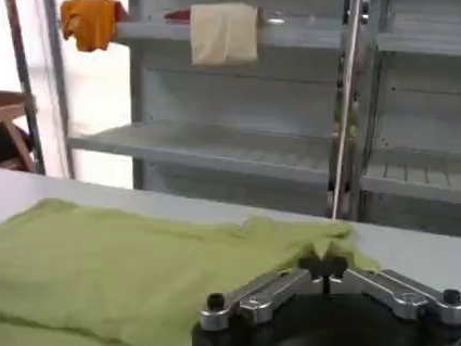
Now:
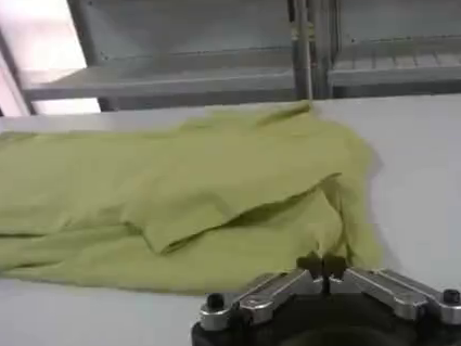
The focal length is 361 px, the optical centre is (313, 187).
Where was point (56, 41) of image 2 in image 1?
[111, 93]
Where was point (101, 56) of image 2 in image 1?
[147, 116]
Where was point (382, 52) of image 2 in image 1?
[414, 163]
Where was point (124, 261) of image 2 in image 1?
out of view
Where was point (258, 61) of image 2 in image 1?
[294, 149]
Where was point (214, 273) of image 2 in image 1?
out of view
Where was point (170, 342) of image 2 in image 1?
out of view
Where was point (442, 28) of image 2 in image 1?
out of view
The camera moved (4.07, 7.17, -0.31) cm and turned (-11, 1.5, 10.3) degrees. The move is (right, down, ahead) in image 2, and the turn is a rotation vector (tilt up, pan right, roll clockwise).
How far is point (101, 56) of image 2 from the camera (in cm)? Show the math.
Match in image 1: (147, 116)
Lens distortion: small
With the camera's turn undone = (147, 116) rotated by (11, -1.5, -10.3) degrees = (109, 74)
Shift in y = 74 − 56 = 18 px
Pixels from centre = 74 − 187 = -113 px
Depth = (focal length × move down − pixels from centre × move ahead) / shift = (361 × 7.17 − (-113) × (-0.31)) / 18 = (2588.37 − 35.03) / 18 = 2553.34 / 18 = 141.9 cm
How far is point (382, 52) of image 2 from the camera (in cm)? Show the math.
Match in image 1: (414, 163)
Lens distortion: small
With the camera's turn undone = (414, 163) rotated by (11, -1.5, -10.3) degrees = (395, 75)
Shift in y = 75 − 52 = 23 px
Pixels from centre = 75 − 187 = -112 px
Depth = (focal length × move down − pixels from centre × move ahead) / shift = (361 × 7.17 − (-112) × (-0.31)) / 23 = (2588.37 − 34.72) / 23 = 2553.65 / 23 = 111.0 cm
